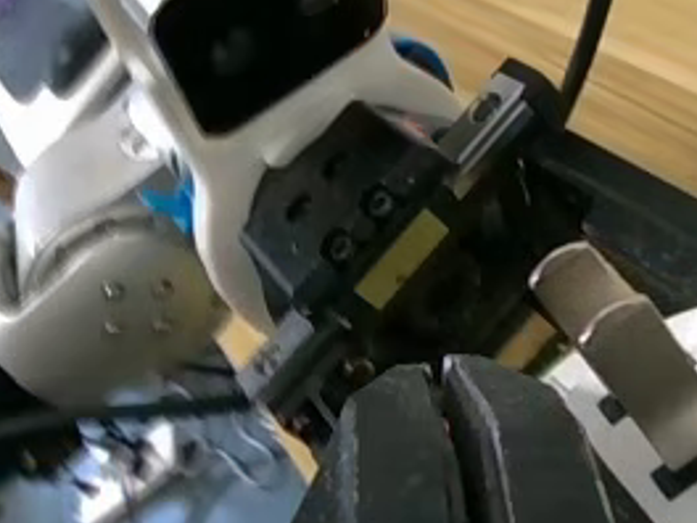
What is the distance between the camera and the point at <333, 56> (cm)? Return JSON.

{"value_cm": 18.7}

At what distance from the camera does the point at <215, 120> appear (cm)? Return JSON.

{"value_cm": 18.4}

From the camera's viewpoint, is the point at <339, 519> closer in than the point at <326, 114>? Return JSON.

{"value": true}

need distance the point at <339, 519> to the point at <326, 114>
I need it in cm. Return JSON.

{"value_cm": 13.2}

